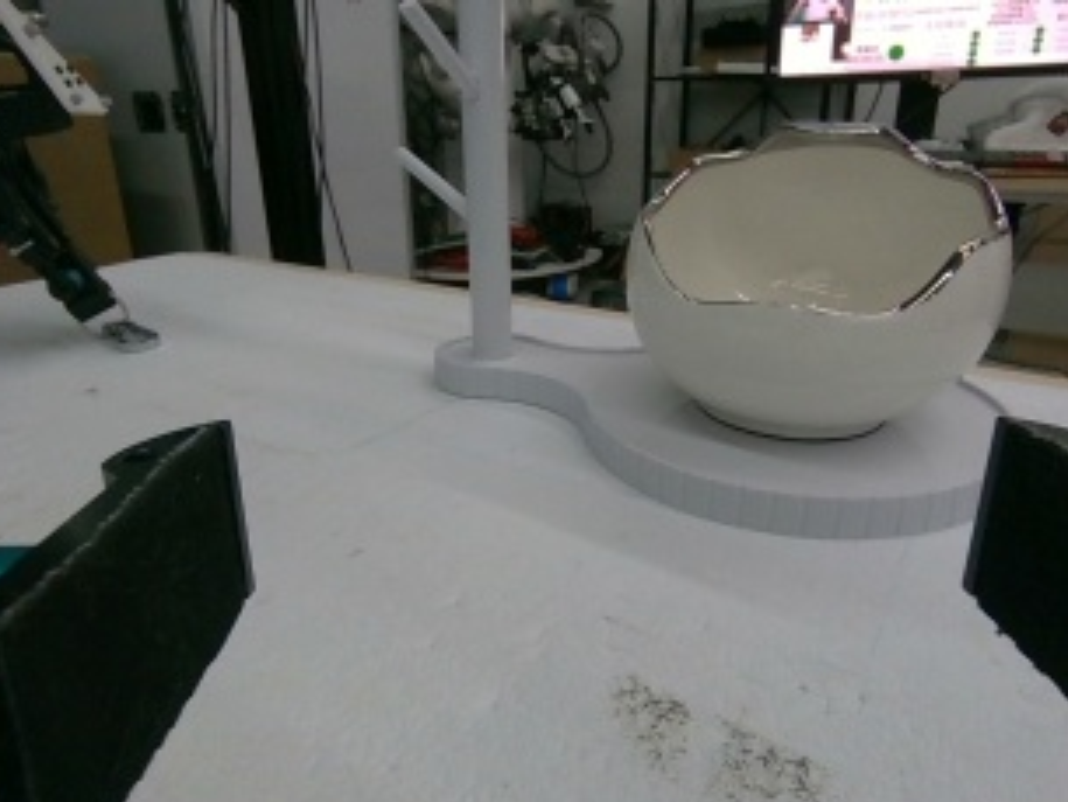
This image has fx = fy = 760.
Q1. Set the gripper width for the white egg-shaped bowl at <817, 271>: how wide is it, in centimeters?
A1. 12.4 cm

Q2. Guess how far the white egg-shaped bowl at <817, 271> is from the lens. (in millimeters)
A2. 315 mm

